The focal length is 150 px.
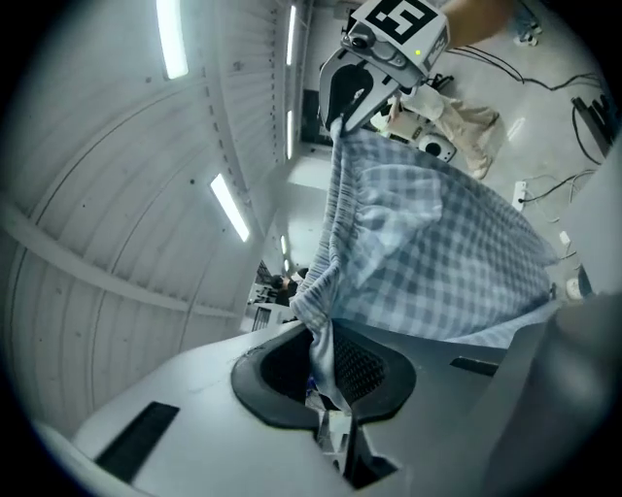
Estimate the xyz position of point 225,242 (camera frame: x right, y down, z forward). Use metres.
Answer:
(-1.564, -0.102, 2.344)

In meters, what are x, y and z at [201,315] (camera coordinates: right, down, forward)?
(-1.801, 1.082, 1.867)

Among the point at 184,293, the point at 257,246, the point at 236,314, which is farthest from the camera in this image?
the point at 257,246

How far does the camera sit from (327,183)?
3.709m

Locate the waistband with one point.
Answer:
[327,336]

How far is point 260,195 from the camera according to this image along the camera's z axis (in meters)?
3.289

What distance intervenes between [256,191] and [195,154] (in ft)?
5.786

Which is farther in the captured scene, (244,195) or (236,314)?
(236,314)

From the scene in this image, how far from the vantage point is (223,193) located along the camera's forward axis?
1403 millimetres

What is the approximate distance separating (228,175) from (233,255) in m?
1.515

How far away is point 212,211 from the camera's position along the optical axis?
5.982ft

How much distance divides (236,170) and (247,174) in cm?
51.9

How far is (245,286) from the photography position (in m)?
3.139

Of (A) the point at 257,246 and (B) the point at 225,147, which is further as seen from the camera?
(A) the point at 257,246

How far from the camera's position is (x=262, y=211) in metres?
3.610

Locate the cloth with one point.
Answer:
(436, 251)

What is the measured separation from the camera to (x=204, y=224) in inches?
67.77

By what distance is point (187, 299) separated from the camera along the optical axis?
1539 mm

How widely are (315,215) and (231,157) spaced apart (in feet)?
9.580
